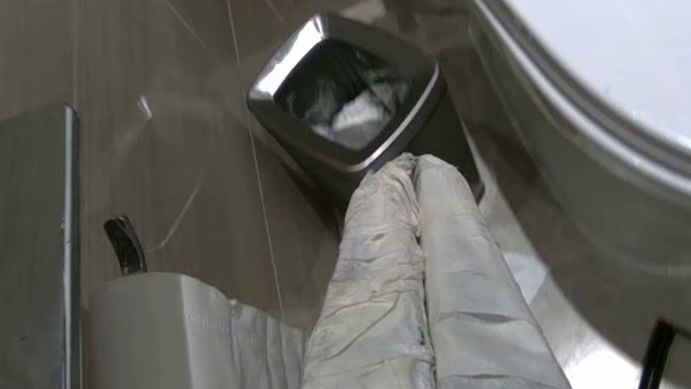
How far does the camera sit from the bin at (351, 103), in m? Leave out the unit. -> 0.839
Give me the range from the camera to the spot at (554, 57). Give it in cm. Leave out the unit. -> 46.8
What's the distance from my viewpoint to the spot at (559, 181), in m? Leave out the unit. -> 0.887
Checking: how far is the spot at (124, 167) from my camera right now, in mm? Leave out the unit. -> 471
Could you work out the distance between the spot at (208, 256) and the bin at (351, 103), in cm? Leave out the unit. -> 37.0
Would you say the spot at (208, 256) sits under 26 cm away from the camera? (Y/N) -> N.
